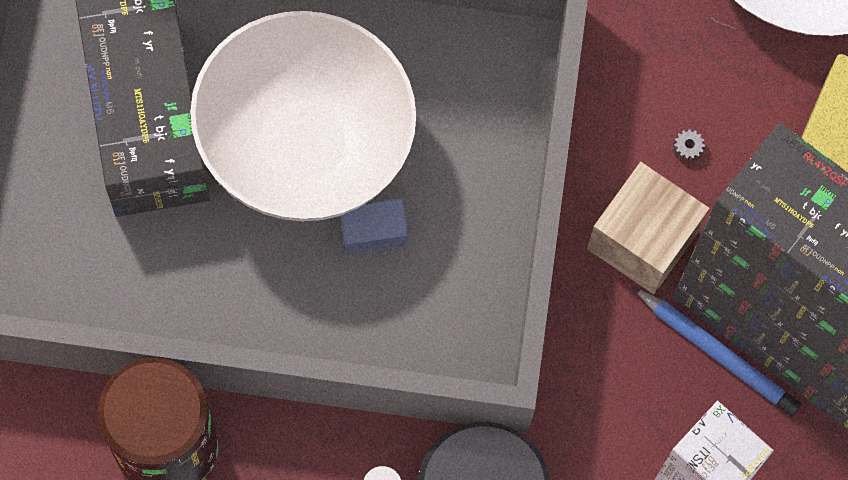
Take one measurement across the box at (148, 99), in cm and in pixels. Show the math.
Actual size: about 6.4 cm
Edge pixels: (93, 109), (191, 92)
Size in the image = sqrt((191 - 93)^2 + (109 - 92)^2) = 99 px
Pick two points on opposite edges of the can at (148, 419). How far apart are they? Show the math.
Actual size: about 6.8 cm
Edge pixels: (98, 419), (211, 419)
Size in the image = 211 - 98 = 113 px
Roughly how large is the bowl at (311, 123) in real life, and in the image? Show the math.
Actual size: about 14.1 cm
Edge pixels: (226, 38), (379, 191)
Size in the image = sqrt((379 - 226)^2 + (191 - 38)^2) = 216 px
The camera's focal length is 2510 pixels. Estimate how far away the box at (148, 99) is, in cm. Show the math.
Depth = focal length * actual size / size in the image = 2510 * 6.4 / 99 = 162.3 cm
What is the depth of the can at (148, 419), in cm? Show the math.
Depth = focal length * actual size / size in the image = 2510 * 6.8 / 113 = 151.0 cm
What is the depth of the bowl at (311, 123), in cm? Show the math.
Depth = focal length * actual size / size in the image = 2510 * 14.1 / 216 = 163.8 cm
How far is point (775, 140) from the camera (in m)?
1.466
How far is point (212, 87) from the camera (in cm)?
163.6
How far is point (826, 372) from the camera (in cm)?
157.6
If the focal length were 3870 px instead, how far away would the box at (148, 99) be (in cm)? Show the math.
Depth = focal length * actual size / size in the image = 3870 * 6.4 / 99 = 250.2 cm
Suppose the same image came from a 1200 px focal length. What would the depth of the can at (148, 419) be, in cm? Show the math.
Depth = focal length * actual size / size in the image = 1200 * 6.8 / 113 = 72.2 cm
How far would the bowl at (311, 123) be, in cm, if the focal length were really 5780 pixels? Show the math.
Depth = focal length * actual size / size in the image = 5780 * 14.1 / 216 = 377.3 cm
